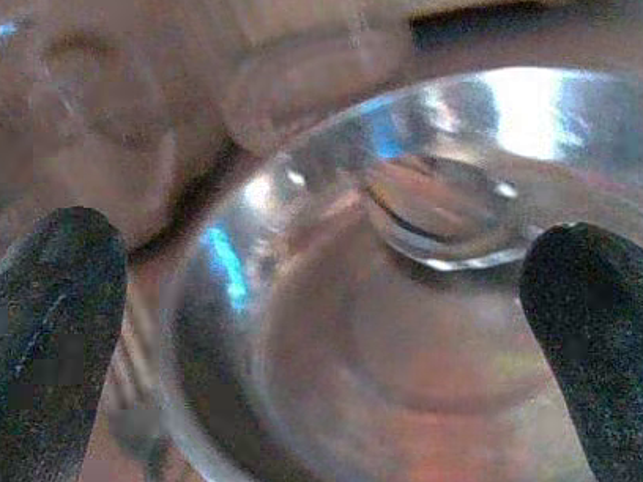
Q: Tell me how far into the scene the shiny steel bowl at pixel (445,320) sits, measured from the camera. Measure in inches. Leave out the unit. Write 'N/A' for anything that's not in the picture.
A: 7
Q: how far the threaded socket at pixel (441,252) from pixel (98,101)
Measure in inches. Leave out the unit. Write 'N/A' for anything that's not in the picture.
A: N/A
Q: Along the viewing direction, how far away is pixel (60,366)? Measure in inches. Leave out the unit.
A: 3
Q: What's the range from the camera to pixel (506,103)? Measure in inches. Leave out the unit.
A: 8
